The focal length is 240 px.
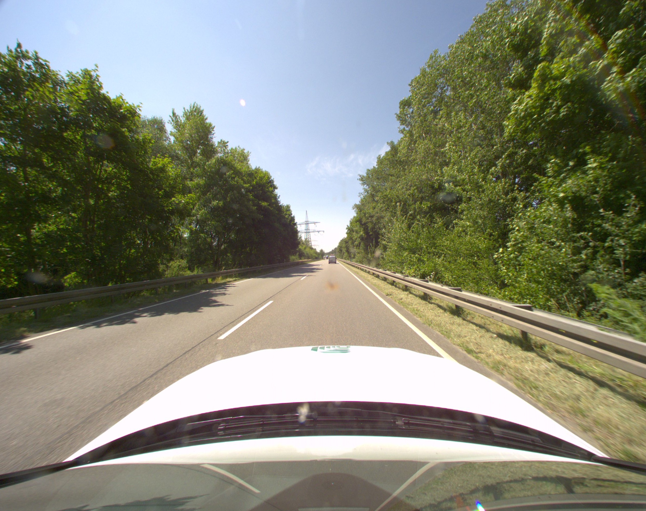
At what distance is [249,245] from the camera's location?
2705 cm

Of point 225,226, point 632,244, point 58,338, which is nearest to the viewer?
point 58,338

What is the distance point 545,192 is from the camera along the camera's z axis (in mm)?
6839

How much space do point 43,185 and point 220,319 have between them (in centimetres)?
973

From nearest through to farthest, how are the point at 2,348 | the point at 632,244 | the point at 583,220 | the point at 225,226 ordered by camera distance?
1. the point at 2,348
2. the point at 632,244
3. the point at 583,220
4. the point at 225,226

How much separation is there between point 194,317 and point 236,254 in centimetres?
1905

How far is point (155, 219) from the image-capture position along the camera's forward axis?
13.4 m

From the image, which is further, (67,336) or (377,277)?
(377,277)

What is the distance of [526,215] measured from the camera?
8291 millimetres

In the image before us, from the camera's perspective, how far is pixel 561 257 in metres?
5.96

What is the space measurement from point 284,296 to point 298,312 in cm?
269

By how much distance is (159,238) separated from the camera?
13.9 metres

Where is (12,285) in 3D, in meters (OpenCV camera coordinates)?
(-11.49, 1.14, 8.82)

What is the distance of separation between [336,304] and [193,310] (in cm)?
434

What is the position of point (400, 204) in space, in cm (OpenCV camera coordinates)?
(619, -417, 2057)

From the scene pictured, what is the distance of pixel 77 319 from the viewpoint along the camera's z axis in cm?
621

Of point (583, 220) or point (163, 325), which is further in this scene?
point (583, 220)

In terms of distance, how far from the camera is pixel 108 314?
6.97m

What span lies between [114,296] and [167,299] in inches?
64.0

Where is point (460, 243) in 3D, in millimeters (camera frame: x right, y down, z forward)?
(5662, -464, 10295)

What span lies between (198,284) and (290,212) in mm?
34310

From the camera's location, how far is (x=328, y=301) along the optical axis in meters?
8.39

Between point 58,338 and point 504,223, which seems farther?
point 504,223
